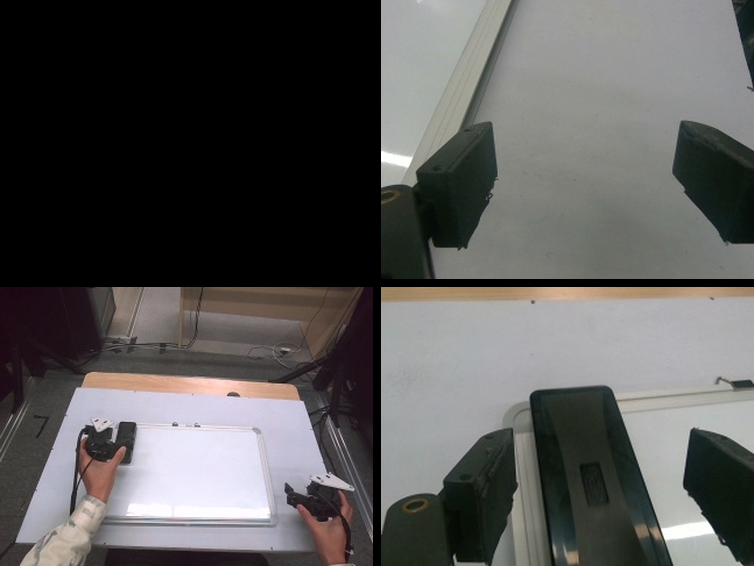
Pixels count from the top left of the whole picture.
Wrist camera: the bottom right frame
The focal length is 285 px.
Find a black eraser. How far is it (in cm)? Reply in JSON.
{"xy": [592, 489], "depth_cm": 13.2}
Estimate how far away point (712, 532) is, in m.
0.160
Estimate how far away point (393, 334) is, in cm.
23.8
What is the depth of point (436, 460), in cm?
17.6
